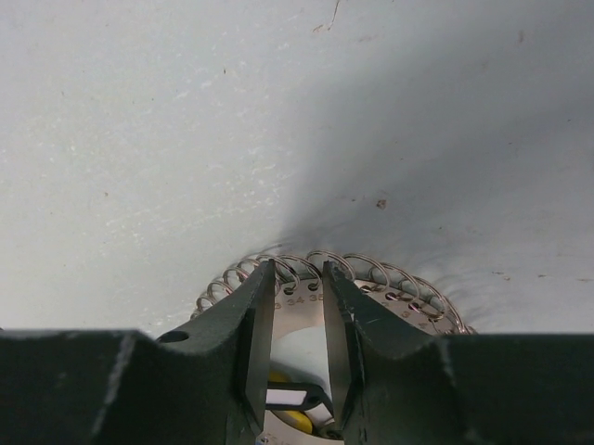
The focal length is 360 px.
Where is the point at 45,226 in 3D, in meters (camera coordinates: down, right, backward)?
(0.001, -0.127, -0.179)

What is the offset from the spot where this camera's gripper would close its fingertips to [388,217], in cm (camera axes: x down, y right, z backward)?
(-2.0, 3.6, 0.3)

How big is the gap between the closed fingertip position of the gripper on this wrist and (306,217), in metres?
0.02

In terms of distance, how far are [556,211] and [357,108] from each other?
0.280ft

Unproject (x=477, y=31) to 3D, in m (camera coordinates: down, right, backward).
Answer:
(-0.060, 0.055, -0.112)

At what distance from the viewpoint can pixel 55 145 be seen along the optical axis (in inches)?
6.04

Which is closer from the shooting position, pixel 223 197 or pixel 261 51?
pixel 261 51

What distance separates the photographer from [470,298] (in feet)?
0.53

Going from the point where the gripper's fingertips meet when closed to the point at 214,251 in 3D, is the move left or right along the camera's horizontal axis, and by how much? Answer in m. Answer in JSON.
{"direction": "left", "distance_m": 0.039}

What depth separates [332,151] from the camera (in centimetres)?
13.7

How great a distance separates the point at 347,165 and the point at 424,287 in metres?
0.07

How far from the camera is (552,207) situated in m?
0.14

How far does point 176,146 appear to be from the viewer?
0.475ft

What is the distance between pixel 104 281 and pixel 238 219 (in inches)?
3.60

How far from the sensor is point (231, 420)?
2.74 inches

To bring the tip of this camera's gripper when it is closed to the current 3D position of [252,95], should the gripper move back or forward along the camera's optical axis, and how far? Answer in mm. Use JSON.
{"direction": "back", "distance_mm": 18}

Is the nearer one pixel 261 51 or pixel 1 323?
pixel 261 51

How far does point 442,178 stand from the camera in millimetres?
136

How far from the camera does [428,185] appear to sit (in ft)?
0.45

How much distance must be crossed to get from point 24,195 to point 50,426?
0.598ft

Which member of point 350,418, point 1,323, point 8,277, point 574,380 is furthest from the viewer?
point 1,323

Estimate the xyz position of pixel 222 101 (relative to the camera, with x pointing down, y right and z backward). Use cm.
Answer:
(-4.5, -2.9, -13.3)

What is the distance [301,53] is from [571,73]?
0.284 feet

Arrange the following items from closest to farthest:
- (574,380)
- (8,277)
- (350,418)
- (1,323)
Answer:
(574,380), (350,418), (8,277), (1,323)

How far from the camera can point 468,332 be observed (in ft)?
0.54

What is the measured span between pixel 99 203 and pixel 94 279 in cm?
5.1

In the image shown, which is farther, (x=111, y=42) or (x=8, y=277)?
(x=8, y=277)
